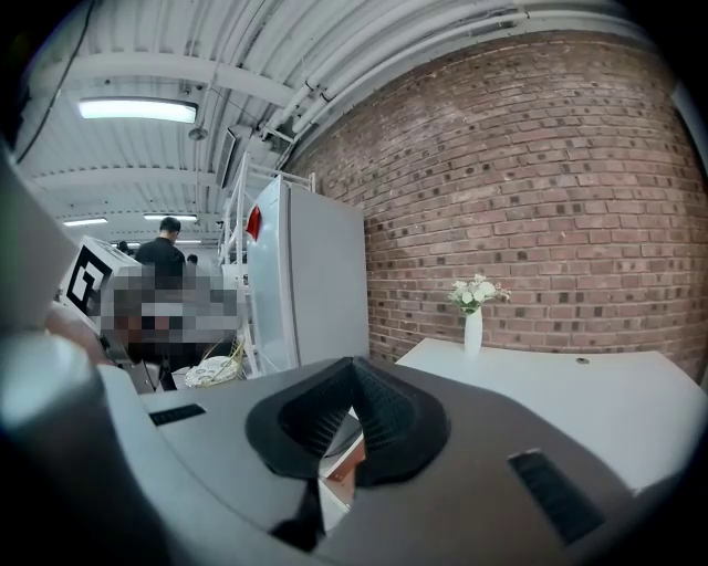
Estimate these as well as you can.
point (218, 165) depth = 1.70 m
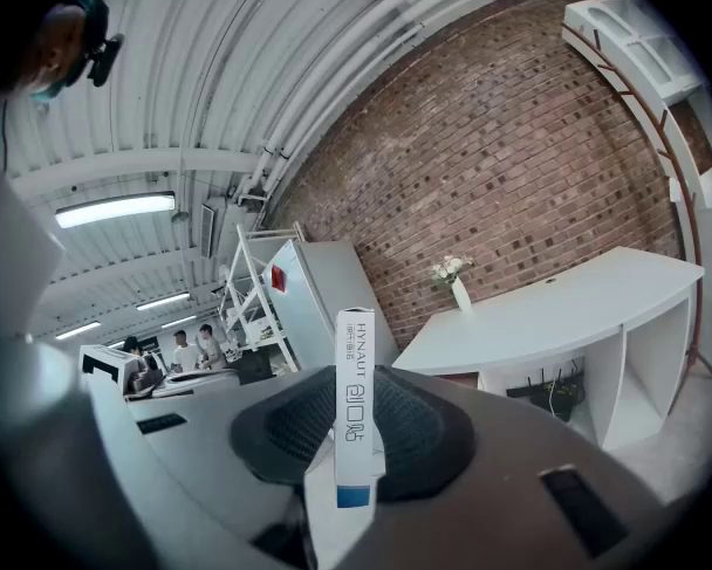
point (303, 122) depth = 1.16 m
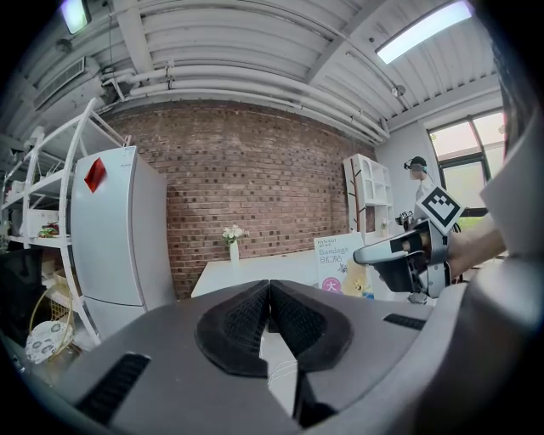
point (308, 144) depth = 1.58 m
